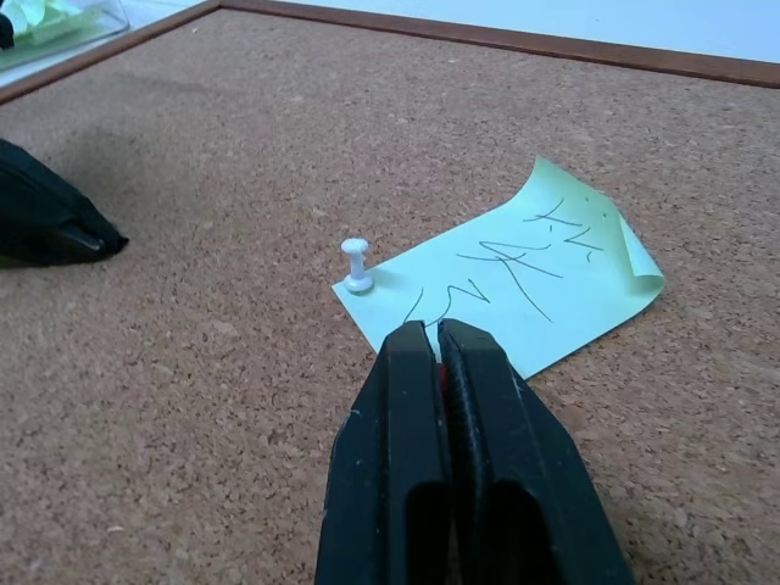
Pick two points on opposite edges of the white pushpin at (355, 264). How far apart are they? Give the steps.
Physical size ≈ 1.5 cm
Opposite edges: (354, 237), (358, 293)
Size in pixels = √((358 − 354)² + (293 − 237)²) = 56 px
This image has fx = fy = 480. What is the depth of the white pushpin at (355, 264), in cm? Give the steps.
Depth = focal length × physical size / size in pixels = 480 × 1.5 / 56 = 12.9 cm
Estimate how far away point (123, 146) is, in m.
0.196
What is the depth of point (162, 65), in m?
0.257
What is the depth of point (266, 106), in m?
0.208
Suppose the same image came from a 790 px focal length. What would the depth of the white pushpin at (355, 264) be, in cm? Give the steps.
Depth = focal length × physical size / size in pixels = 790 × 1.5 / 56 = 21.2 cm
